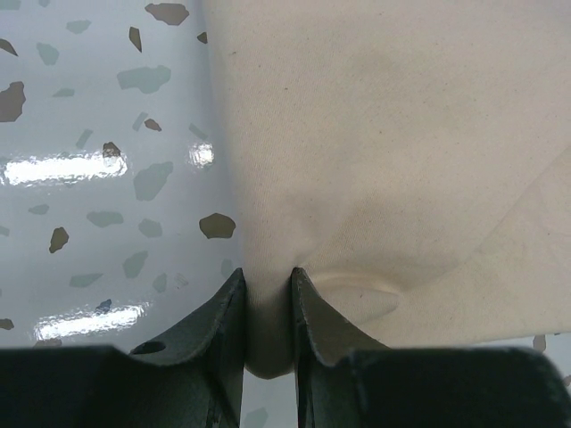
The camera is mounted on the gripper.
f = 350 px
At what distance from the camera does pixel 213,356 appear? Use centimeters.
Estimated at 7.5 centimeters.

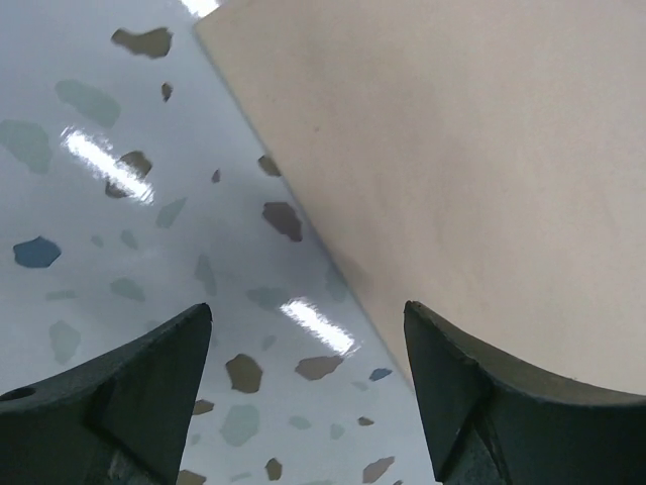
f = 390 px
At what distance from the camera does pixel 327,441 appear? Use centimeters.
Estimated at 19.4 centimeters.

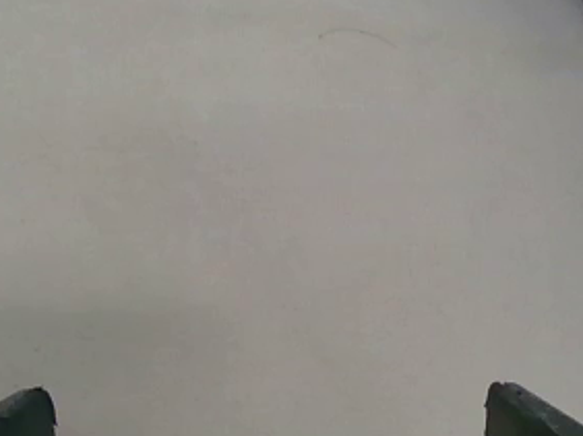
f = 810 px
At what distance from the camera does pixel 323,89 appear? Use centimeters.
Estimated at 29.3 centimeters.

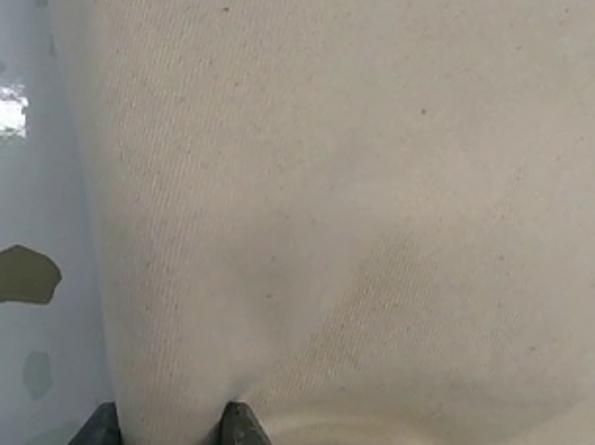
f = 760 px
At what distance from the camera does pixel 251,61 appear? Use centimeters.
Estimated at 16.3 centimeters.

